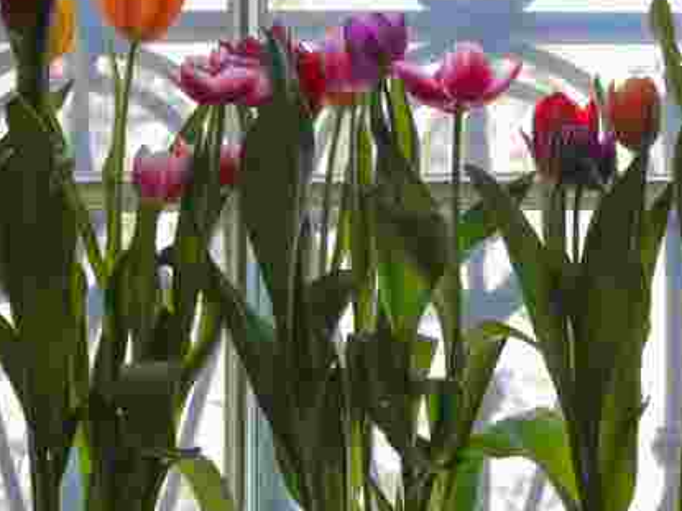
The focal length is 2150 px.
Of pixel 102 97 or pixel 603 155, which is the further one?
pixel 102 97

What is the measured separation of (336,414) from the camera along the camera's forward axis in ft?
4.77

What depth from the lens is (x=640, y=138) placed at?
145 cm

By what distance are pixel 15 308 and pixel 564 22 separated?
510 mm

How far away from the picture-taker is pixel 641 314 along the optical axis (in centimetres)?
145

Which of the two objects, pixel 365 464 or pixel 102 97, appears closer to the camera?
pixel 365 464

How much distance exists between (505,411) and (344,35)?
14.1 inches

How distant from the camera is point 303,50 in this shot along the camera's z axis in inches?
58.2

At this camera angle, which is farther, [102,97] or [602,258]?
[102,97]

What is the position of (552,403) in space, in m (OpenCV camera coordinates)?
(0.16, 0.11, 1.65)

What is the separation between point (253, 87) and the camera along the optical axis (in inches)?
56.5

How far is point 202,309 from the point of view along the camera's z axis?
152cm

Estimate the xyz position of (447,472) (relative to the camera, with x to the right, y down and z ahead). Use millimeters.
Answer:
(73, 148, 1463)

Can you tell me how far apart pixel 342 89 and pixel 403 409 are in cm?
22

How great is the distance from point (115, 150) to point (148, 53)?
21 centimetres

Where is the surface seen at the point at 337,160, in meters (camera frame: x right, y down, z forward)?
(0.00, -0.07, 1.63)

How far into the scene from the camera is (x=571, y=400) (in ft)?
4.71

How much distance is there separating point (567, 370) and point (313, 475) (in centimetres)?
18

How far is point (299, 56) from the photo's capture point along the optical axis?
1.47 m

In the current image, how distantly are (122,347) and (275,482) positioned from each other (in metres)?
0.19

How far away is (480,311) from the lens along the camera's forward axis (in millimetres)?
1659
